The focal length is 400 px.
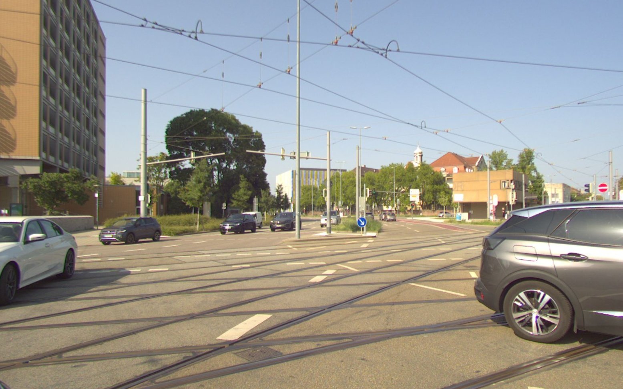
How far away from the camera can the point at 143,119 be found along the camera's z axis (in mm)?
30479

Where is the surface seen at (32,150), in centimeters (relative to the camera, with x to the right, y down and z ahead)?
(-3125, -478, 4621)

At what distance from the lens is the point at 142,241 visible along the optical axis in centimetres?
2477

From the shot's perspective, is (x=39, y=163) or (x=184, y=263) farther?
(x=39, y=163)

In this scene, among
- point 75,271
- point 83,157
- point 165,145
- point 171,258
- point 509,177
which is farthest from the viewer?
point 165,145

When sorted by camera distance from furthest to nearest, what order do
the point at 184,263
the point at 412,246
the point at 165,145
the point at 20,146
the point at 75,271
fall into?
the point at 165,145 → the point at 20,146 → the point at 412,246 → the point at 184,263 → the point at 75,271

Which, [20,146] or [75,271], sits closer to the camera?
[75,271]

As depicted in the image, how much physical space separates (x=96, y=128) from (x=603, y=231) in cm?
8877

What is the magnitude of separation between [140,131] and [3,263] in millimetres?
25361

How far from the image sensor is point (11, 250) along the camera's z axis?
23.3 feet

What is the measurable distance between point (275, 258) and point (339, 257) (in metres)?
1.96

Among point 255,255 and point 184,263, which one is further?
point 255,255

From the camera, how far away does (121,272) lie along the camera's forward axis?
369 inches

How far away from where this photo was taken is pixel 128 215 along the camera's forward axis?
53285mm

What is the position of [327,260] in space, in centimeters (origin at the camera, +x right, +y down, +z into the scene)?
(47, 184, 1136)

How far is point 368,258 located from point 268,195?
50552mm

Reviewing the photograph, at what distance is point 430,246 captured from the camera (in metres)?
16.4

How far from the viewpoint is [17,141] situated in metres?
45.8

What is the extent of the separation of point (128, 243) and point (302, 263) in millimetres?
16802

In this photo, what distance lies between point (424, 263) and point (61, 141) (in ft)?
196

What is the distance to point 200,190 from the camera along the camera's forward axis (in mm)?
37424

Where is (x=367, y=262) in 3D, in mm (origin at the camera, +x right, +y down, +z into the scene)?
(1535, 1801, 10724)

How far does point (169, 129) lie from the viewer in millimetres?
73565
